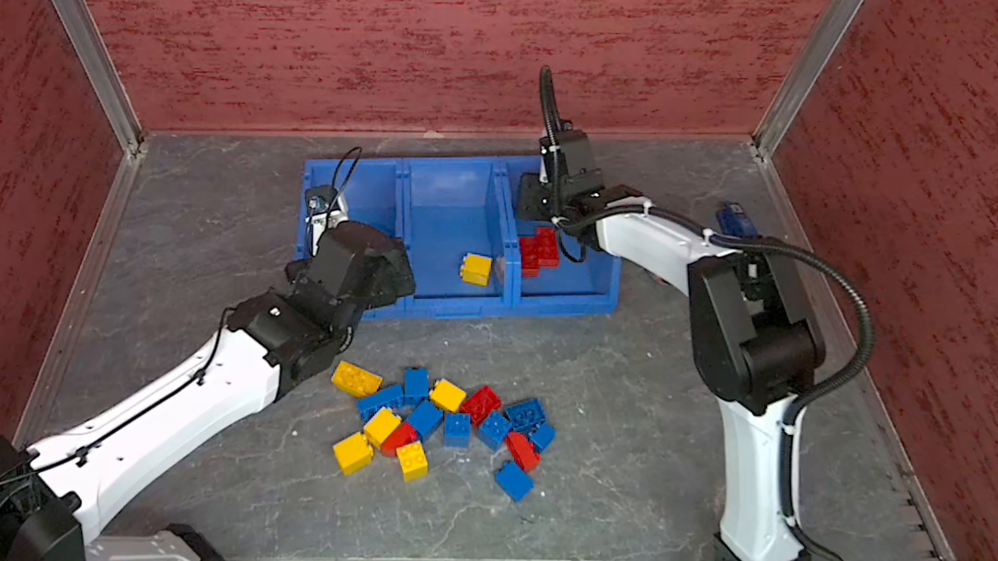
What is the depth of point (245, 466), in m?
0.867
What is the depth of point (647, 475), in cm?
86.2
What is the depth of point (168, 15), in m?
1.077
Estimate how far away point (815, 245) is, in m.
1.139
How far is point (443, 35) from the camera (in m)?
1.094
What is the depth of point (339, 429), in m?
0.896
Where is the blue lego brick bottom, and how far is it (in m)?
(510, 476), 0.856 m
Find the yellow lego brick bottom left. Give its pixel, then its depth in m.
(352, 453), 0.852 m
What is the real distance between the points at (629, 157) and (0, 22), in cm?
100.9
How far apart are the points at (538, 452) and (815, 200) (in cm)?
67.0
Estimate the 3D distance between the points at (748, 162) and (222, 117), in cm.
96.8
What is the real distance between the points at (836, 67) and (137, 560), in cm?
116.5
